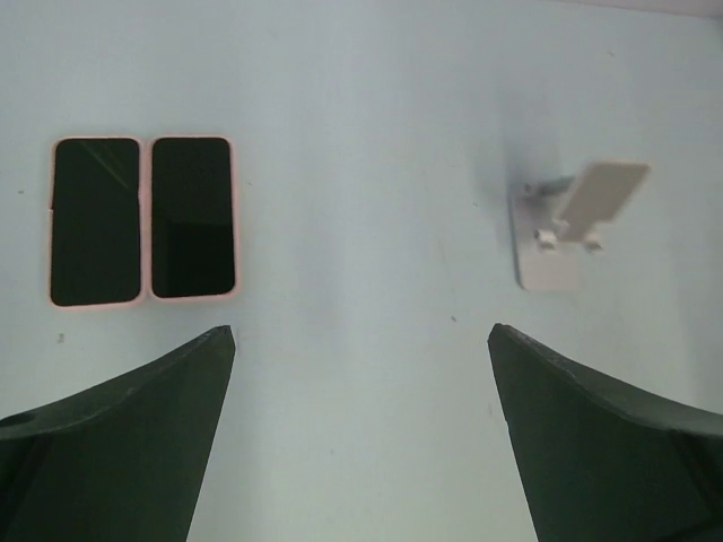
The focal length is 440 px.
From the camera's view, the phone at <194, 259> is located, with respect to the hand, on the left.
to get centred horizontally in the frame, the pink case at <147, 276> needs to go right.
